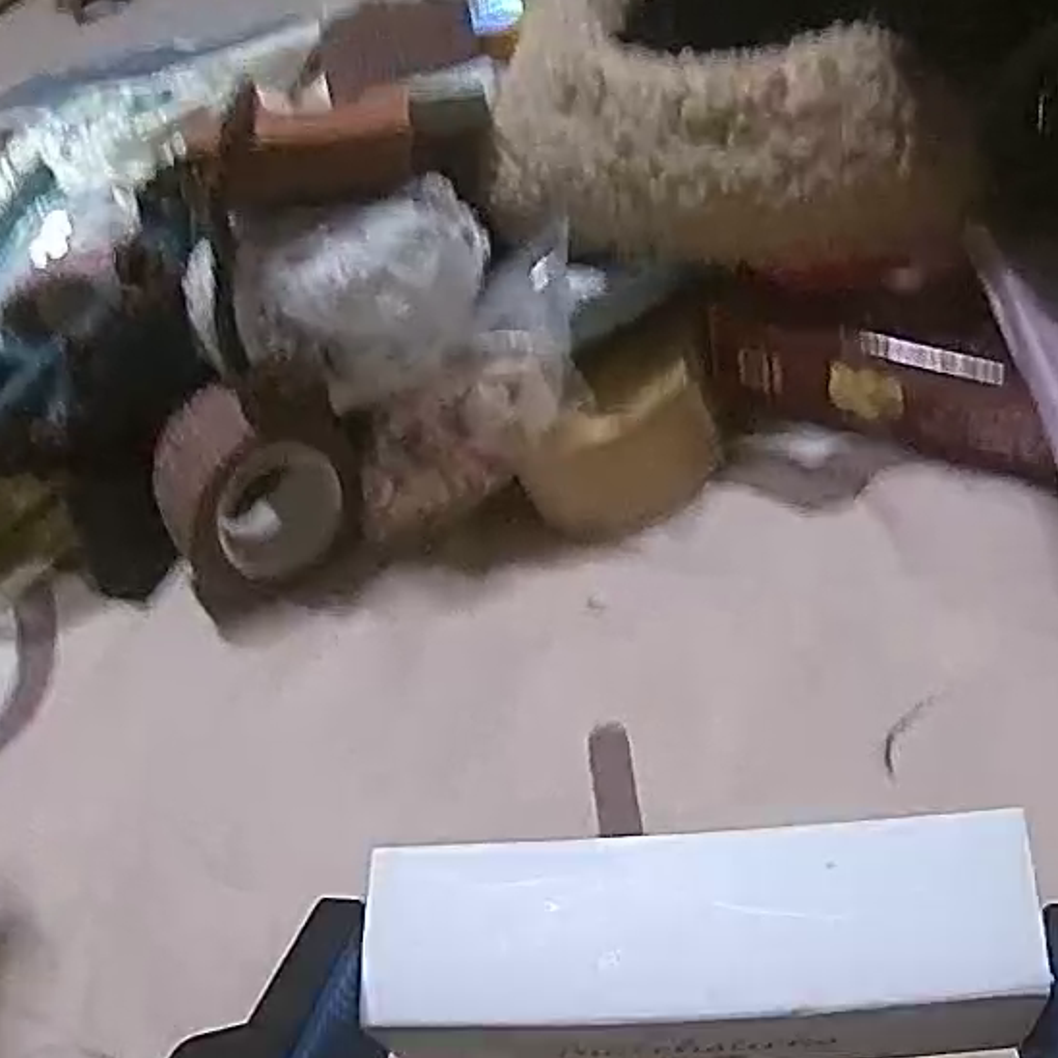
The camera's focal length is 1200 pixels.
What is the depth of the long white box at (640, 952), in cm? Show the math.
Actual span ≈ 6.1 cm
Endpoints: (362, 969), (1041, 928)
Apparent span = √((1041 − 362)² + (969 − 928)²) = 680 px
Depth = focal length × actual span / apparent span = 1200 × 6.1 / 680 = 10.8 cm
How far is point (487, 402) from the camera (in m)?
0.220
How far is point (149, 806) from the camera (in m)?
0.205
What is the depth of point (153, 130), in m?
0.300
